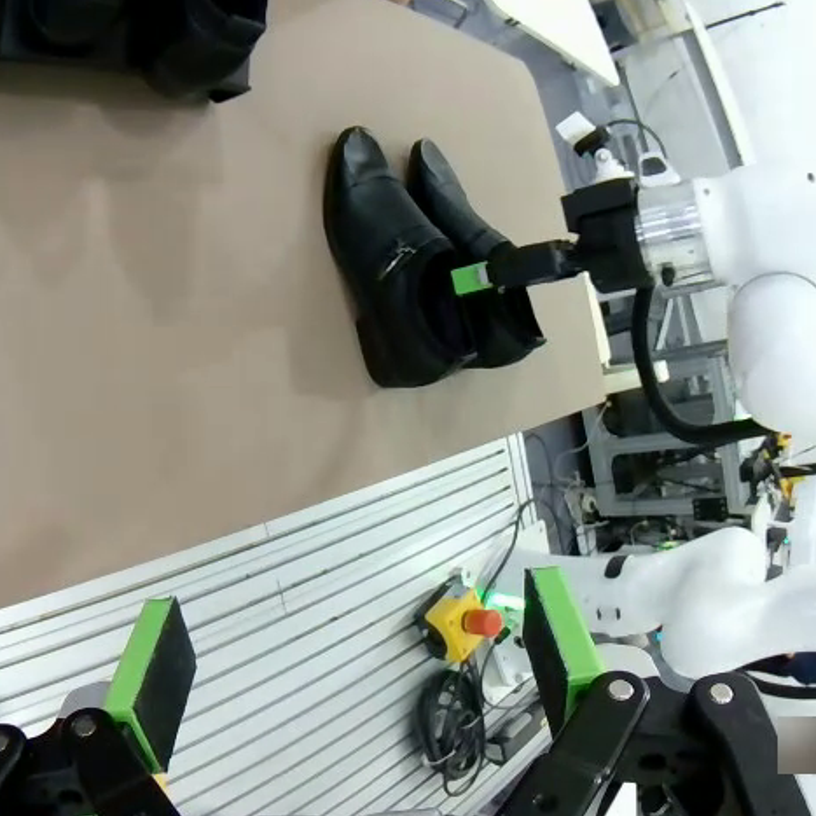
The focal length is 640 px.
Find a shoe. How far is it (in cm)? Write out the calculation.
Location: (397, 261)
Endpoints: (340, 271), (446, 238)
Apparent size = sqrt((446 - 340)**2 + (271 - 238)**2) = 111 px
Actual size ~ 10.7 cm
Distance from the camera = focal length * actual size / apparent size = 640 * 10.7 / 111 = 61.7 cm
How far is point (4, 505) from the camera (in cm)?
38.4
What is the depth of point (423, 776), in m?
0.817
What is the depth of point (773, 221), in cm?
38.1
